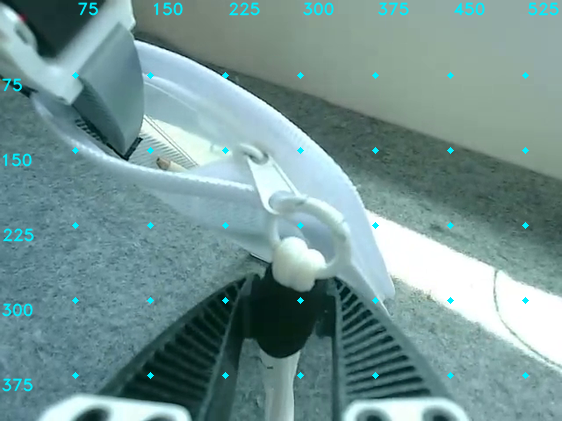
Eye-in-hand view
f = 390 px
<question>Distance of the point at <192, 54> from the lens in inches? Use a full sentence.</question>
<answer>The camera is separated from the point at <192, 54> by 24.7 inches.</answer>
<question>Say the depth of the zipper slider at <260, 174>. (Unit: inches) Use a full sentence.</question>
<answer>In camera coordinates, the zipper slider at <260, 174> has a depth of 4.9 inches.</answer>
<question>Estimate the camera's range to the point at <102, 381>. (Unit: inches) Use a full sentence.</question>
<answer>The camera's distance to the point at <102, 381> comes out to 10.0 inches.</answer>
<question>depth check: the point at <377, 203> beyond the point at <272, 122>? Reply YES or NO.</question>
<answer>YES</answer>
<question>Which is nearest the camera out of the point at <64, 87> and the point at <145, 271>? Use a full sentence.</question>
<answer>Of the point at <64, 87> and the point at <145, 271>, the camera is closer to the point at <64, 87>.</answer>
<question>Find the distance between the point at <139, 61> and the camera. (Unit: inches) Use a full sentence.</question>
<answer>The range from the camera to the point at <139, 61> is 5.5 inches.</answer>
